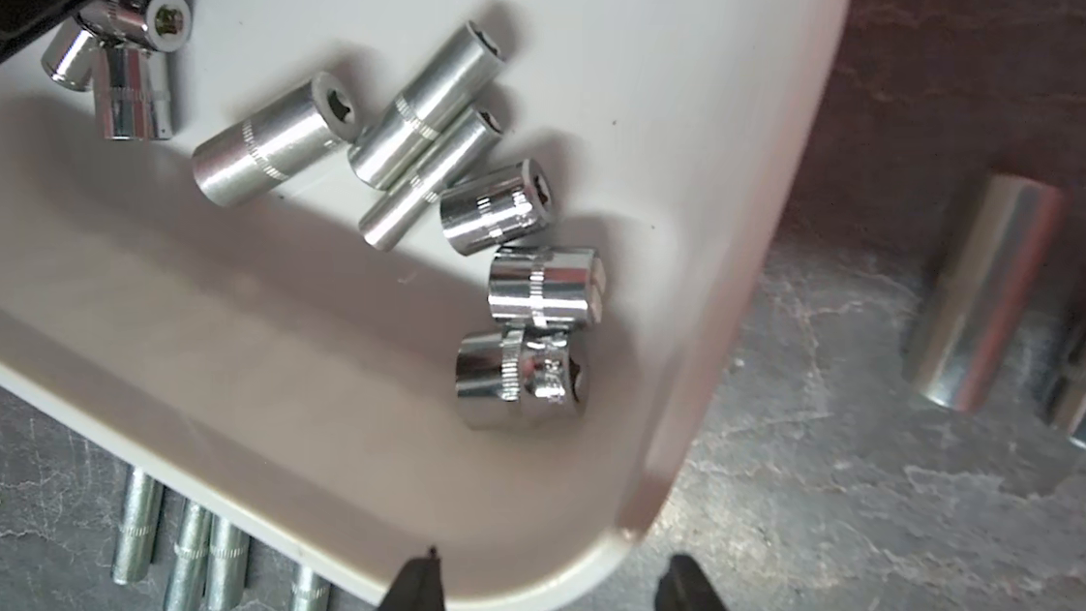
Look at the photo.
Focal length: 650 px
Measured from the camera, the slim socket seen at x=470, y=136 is 17.1 cm away.
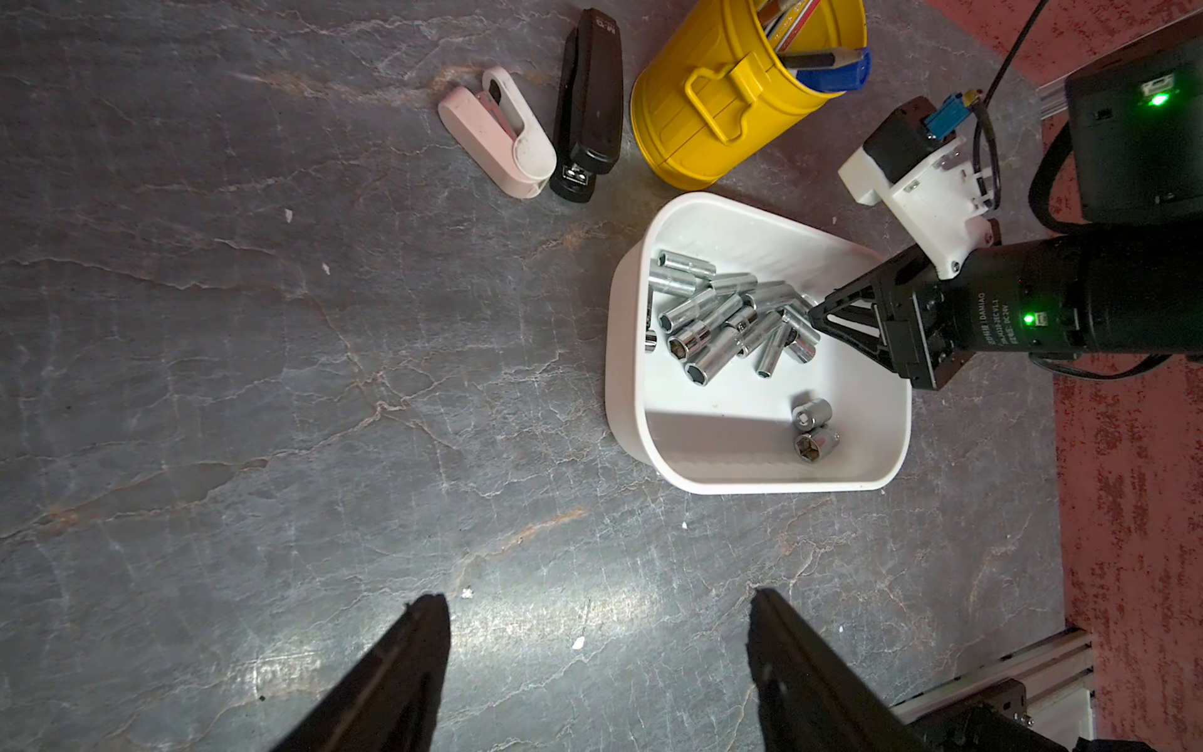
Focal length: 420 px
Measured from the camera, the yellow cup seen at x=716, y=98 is 24.6 cm away.
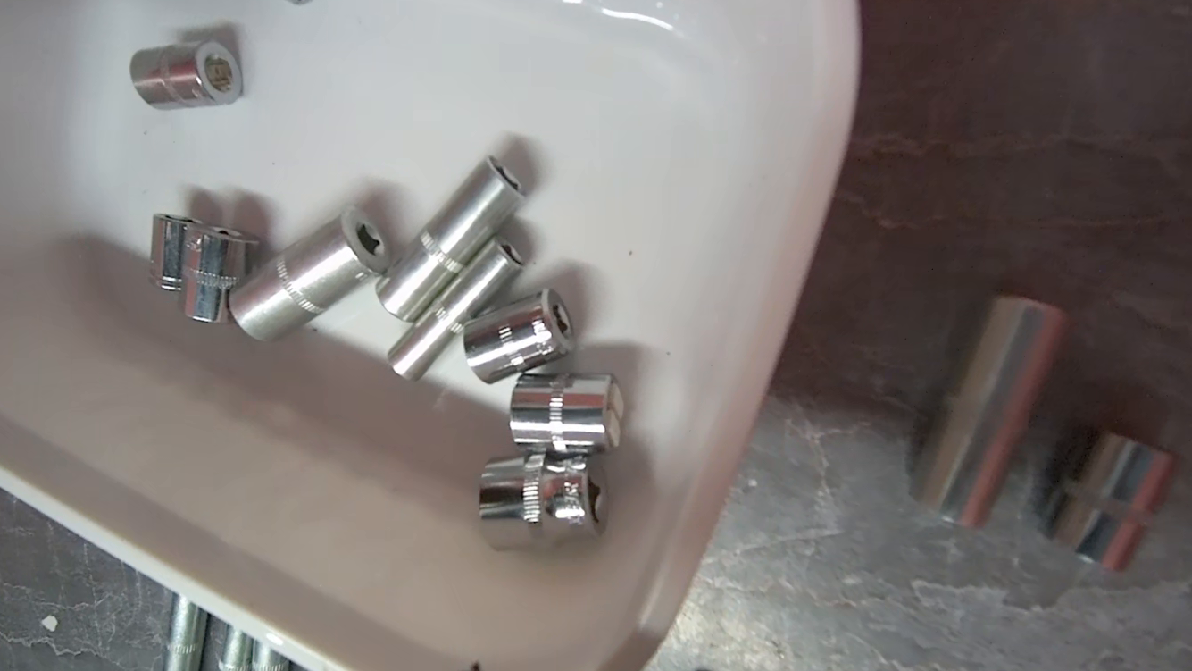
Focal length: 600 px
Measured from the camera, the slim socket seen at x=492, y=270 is 16.4 cm away.
